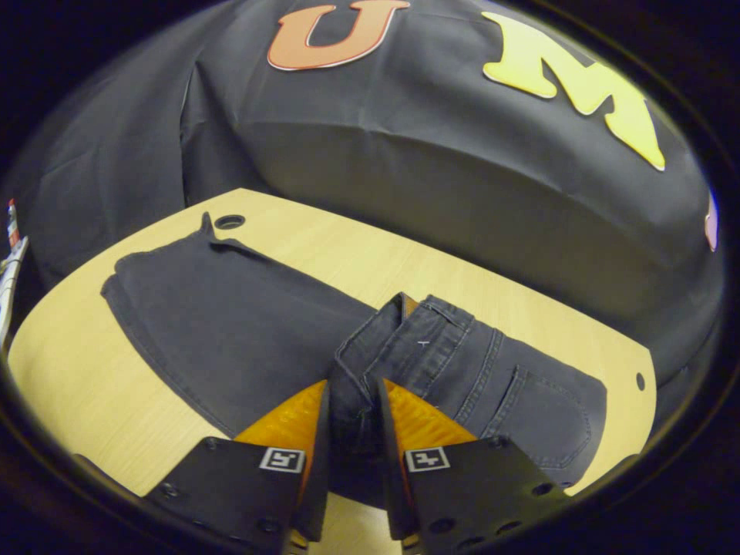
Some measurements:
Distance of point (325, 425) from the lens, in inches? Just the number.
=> 3.3
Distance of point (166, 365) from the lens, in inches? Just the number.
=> 5.4
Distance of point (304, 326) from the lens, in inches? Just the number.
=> 8.1
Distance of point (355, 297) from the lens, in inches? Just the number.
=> 10.5
